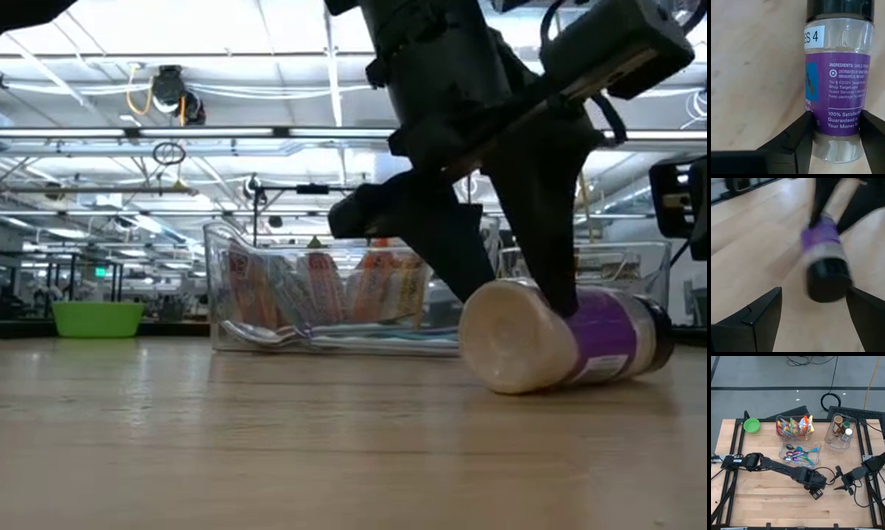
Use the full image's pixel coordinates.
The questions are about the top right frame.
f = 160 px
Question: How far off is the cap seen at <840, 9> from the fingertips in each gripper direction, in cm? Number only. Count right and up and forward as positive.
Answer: 0.1, 6.7, -0.4

